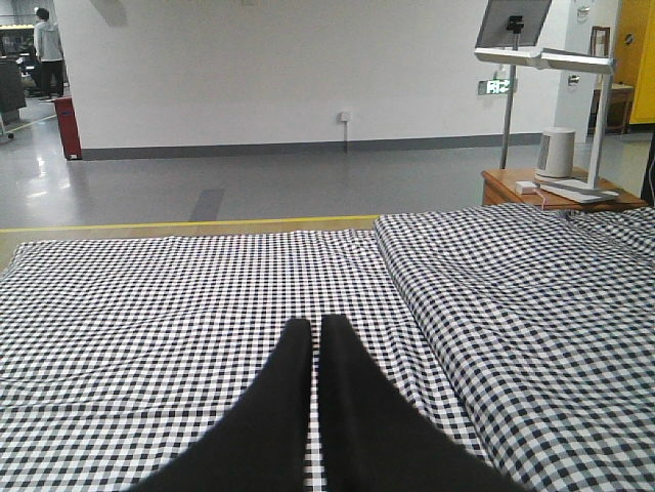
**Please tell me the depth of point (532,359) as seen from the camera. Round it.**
The camera is separated from point (532,359) by 0.78 meters.

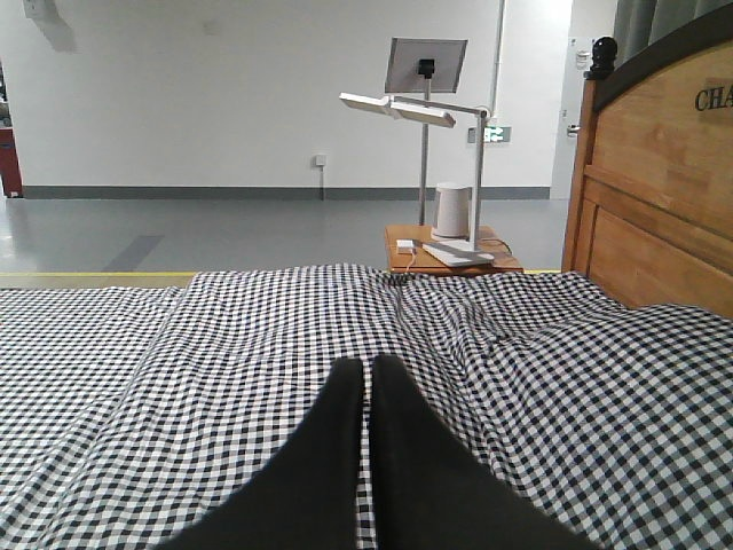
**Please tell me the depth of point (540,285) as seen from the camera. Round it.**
The camera is separated from point (540,285) by 1.43 meters.

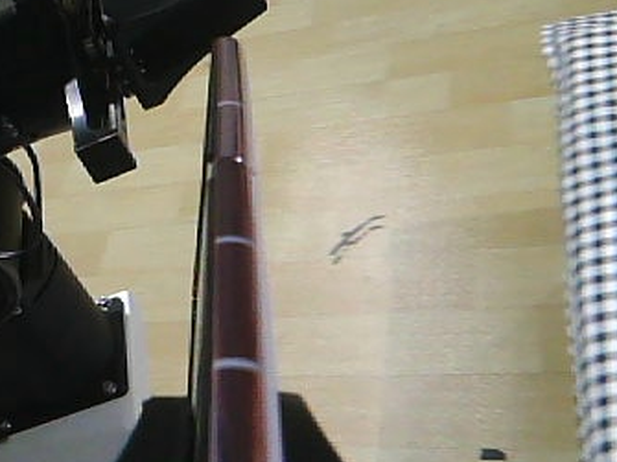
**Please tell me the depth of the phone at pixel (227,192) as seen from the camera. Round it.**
The camera is separated from the phone at pixel (227,192) by 0.14 meters.

